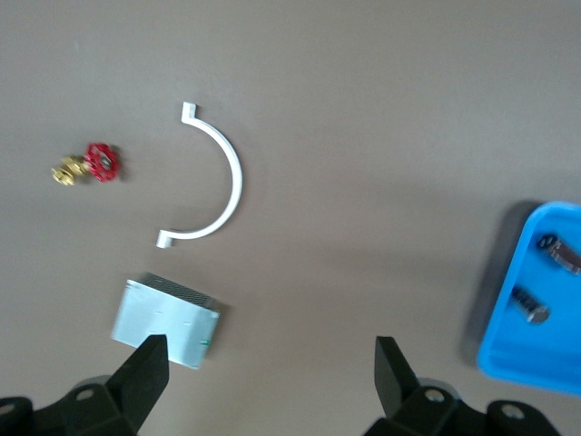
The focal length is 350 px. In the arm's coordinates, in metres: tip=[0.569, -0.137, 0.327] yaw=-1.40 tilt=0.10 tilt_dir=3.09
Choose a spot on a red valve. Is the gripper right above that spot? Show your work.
Red valve: at (102, 161)
Spot straight below the gripper: (291, 222)
Error right in the picture: about -0.239 m
Error up in the picture: about 0.091 m
Picture right, in the arm's axes = (cos(yaw), sin(yaw)) = (cos(-1.40), sin(-1.40)) = (0.170, -0.985)
Picture up, in the arm's axes = (-sin(yaw), cos(yaw)) = (0.985, 0.170)
Move = error right * picture right + error up * picture up = -0.239 * (0.170, -0.985) + 0.091 * (0.985, 0.170) = (0.049, 0.251) m
Target = tip + move = (0.569, -0.137) + (0.049, 0.251) = (0.618, 0.114) m
Length of the move = sqrt(0.049^2 + 0.251^2) = 0.256 m
Lined up (within 0.02 m)? 0.256 >= 0.02, so no
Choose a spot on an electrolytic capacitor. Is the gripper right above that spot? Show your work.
Electrolytic capacitor: at (537, 312)
Spot straight below the gripper: (291, 222)
Error right in the picture: about 0.322 m
Error up in the picture: about -0.117 m
Picture right, in the arm's axes = (cos(yaw), sin(yaw)) = (cos(-1.40), sin(-1.40)) = (0.170, -0.985)
Picture up, in the arm's axes = (-sin(yaw), cos(yaw)) = (0.985, 0.170)
Move = error right * picture right + error up * picture up = 0.322 * (0.170, -0.985) + (-0.117) * (0.985, 0.170) = (-0.061, -0.337) m
Target = tip + move = (0.569, -0.137) + (-0.061, -0.337) = (0.508, -0.474) m
Length of the move = sqrt((-0.061)^2 + (-0.337)^2) = 0.342 m
Lined up (within 0.02 m)? 0.342 >= 0.02, so no
